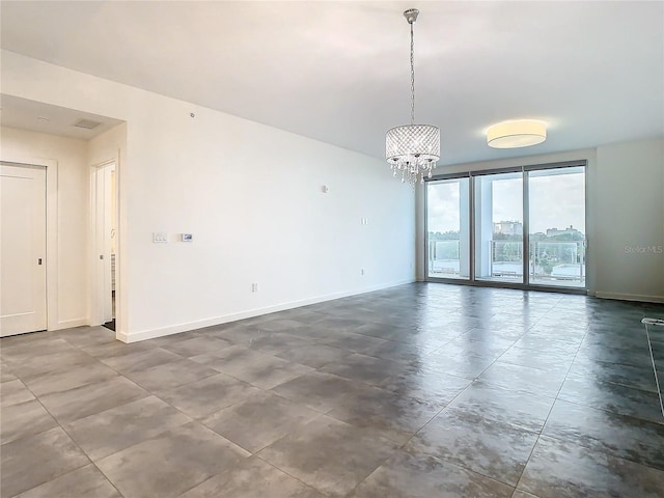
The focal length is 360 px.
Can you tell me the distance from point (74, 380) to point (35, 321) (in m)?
2.21

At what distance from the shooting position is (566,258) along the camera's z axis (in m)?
7.63

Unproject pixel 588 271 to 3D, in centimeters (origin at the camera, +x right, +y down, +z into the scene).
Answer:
(505, 44, 715)

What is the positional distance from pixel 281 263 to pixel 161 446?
3789 millimetres

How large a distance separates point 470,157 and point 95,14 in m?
6.92

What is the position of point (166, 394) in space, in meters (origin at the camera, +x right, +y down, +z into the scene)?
(-1.23, 1.08, 2.70)

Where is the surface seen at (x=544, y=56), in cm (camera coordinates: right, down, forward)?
(196, -178, 336)

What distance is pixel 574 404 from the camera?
250cm

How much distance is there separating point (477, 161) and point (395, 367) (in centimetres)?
645

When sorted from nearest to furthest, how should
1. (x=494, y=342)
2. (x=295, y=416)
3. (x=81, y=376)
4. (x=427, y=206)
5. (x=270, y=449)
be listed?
(x=270, y=449) < (x=295, y=416) < (x=81, y=376) < (x=494, y=342) < (x=427, y=206)

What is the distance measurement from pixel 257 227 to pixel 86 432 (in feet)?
11.4

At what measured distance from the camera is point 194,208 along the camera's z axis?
4.57 m

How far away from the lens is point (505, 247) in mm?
8414

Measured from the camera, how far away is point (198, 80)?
3842 mm

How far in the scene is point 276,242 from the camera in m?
5.61

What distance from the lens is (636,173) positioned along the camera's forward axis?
6.51m

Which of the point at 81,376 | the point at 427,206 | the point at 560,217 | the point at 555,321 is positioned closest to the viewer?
the point at 81,376

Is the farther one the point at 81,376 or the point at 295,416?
the point at 81,376

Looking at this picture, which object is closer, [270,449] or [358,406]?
[270,449]

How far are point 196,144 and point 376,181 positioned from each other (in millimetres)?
4224

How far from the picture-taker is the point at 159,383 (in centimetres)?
292

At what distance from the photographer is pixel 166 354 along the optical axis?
362 centimetres

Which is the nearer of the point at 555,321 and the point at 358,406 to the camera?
the point at 358,406
